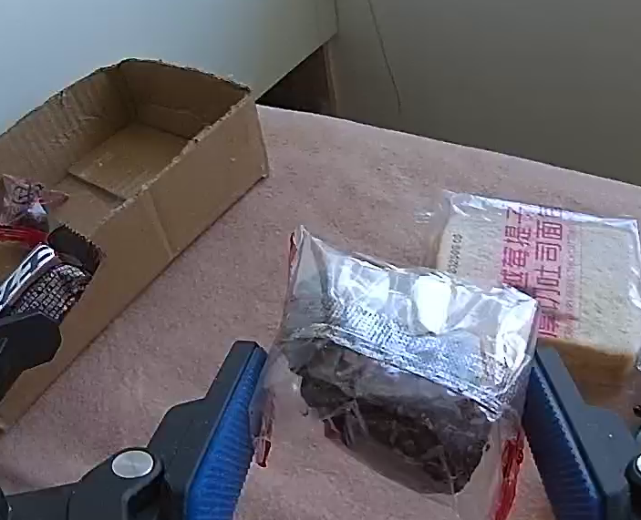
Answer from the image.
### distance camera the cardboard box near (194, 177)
Maybe 321 mm.

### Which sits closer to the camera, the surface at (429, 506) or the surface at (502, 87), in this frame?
The surface at (429, 506).

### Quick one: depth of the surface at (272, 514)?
About 223 mm.

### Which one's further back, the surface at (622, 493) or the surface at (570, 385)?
The surface at (570, 385) is further away.

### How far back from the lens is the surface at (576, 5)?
It's roughly 580 mm from the lens.

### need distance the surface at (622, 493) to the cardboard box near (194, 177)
approx 291 mm

